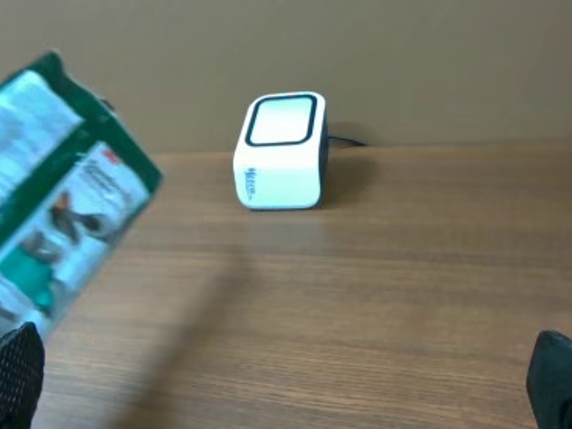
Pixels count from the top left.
<question>How far should I advance the hand so its fingertips are level with the green packet at (47, 145)?
A: 21.3cm
B: 38.4cm</question>
<answer>A</answer>
<question>Left or right: which way must the jaws travel to line up with the green packet at (47, 145)?
A: right
B: left</question>
<answer>B</answer>
